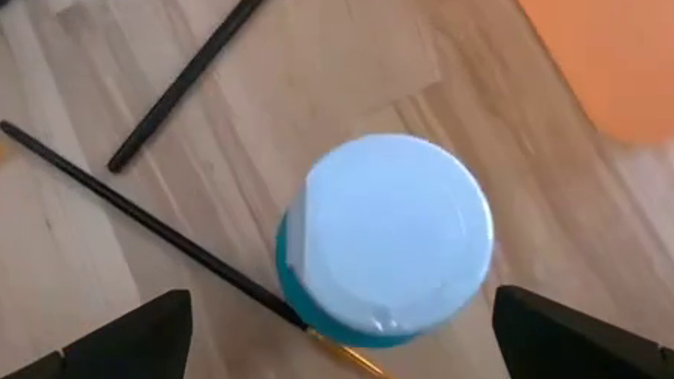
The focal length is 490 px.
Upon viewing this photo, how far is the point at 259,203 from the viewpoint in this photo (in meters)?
0.16

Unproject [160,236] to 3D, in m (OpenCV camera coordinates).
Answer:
(-0.058, 0.016, 0.157)

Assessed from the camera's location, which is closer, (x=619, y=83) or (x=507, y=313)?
(x=507, y=313)

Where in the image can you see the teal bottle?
[378,251]

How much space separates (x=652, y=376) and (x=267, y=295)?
0.11 m

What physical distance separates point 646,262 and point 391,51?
0.357ft

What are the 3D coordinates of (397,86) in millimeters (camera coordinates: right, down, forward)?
(21, -36, 175)

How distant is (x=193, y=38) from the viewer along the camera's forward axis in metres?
0.18

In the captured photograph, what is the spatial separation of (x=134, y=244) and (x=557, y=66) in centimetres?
15.8

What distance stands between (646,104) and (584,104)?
0.02 m

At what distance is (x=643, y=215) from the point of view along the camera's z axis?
0.545 ft

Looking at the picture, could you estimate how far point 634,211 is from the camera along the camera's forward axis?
6.55 inches

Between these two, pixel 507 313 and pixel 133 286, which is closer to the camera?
pixel 507 313

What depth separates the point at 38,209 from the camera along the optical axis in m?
0.16

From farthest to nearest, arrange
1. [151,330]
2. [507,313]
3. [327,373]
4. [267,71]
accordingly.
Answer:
[267,71]
[327,373]
[507,313]
[151,330]

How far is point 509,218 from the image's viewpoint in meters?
0.16

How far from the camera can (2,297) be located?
150 mm

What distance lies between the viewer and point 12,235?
15.6 centimetres
